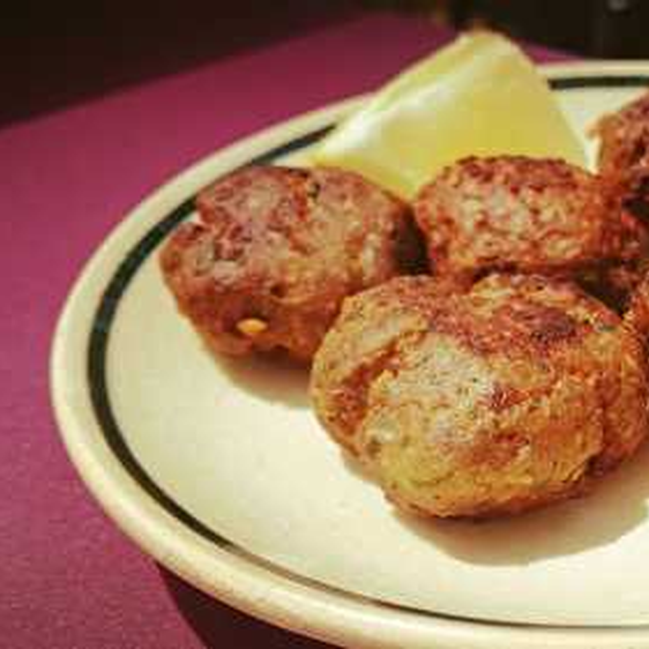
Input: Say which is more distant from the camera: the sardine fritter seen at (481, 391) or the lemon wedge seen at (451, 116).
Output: The lemon wedge.
